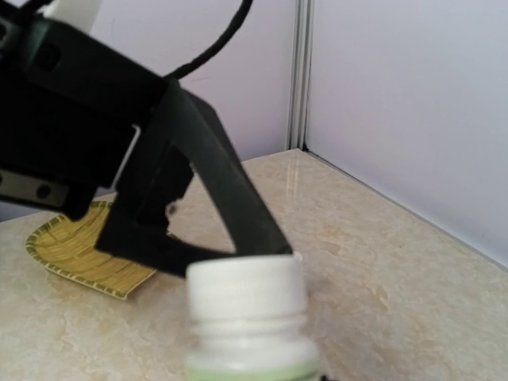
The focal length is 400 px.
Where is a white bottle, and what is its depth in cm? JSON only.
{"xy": [248, 301], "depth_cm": 7.3}
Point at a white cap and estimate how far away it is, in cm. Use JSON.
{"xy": [235, 287], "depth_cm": 7.4}
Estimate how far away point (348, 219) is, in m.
0.677
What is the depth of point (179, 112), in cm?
13.3
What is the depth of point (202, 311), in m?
0.075
